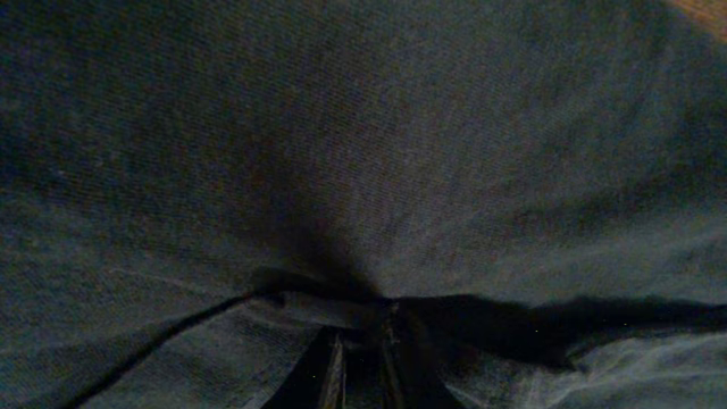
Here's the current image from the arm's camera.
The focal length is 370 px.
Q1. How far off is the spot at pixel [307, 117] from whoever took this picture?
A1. 7.4 cm

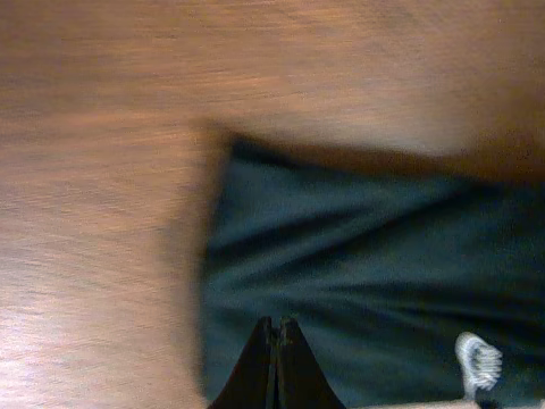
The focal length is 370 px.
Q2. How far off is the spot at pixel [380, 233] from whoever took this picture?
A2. 17.3 cm

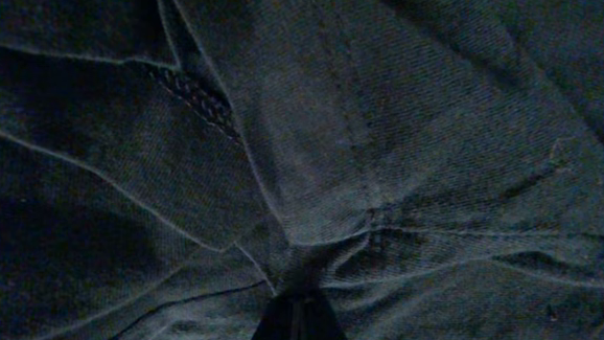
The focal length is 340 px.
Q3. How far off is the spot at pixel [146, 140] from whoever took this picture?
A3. 6.5 cm

